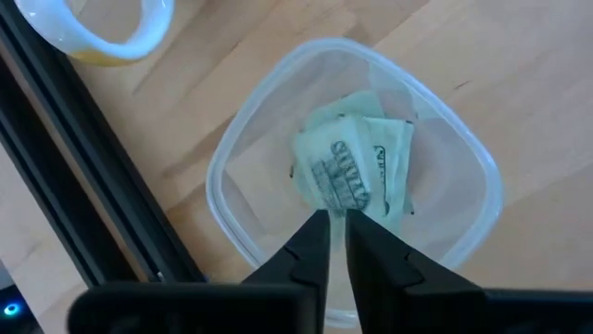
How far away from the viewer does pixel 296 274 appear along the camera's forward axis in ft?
0.20

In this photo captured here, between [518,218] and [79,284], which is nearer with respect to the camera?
[518,218]

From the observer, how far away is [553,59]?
0.12 metres

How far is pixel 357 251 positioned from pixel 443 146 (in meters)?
0.08

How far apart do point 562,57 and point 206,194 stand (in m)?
0.18

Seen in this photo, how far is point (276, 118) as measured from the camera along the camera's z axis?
0.528ft

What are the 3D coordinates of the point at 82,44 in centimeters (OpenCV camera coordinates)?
(-7.6, -4.4, 10.4)

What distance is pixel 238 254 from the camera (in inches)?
7.19

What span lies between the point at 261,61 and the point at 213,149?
5.7 cm

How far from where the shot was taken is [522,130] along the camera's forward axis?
0.13m

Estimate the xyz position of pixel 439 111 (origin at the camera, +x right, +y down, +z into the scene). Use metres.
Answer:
(0.064, -0.026, 0.136)

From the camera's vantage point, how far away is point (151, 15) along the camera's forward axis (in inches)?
5.27

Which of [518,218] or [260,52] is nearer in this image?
[518,218]

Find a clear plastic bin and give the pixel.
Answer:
[463,167]

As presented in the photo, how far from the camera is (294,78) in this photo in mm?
155

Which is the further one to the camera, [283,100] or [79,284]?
[79,284]

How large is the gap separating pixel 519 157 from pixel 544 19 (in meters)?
0.06

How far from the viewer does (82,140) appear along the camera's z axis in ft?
0.61
